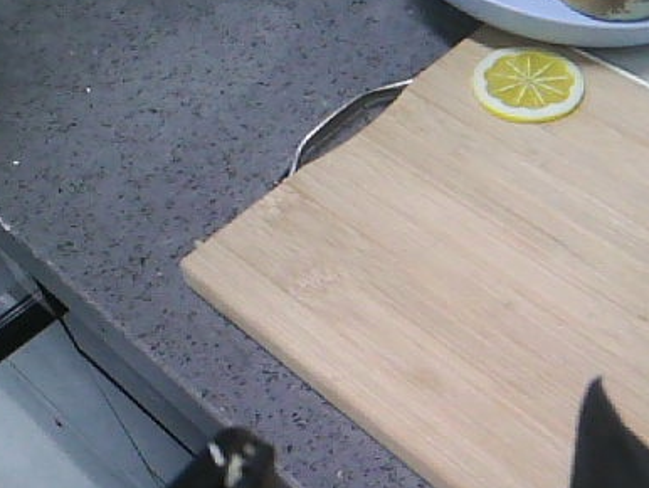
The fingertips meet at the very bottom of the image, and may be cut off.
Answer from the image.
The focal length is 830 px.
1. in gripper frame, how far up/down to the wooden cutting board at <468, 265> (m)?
The up/down move of the end effector in its own frame that lines it up with the wooden cutting board at <468, 265> is 0.062 m down.
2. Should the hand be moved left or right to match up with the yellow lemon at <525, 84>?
Right, judging by the image.
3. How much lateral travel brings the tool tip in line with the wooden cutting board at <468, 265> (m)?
For the wooden cutting board at <468, 265>: 0.025 m right.
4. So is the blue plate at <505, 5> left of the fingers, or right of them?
From what I can see, right.
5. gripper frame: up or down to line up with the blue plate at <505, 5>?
To aim directly at the blue plate at <505, 5>, the end effector must shift, in its own frame, up.
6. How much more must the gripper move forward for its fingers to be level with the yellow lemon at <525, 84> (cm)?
34.1 cm along the approach axis.
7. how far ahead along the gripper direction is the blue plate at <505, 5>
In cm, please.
About 35.5 cm.
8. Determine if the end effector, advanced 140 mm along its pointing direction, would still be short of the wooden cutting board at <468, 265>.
yes
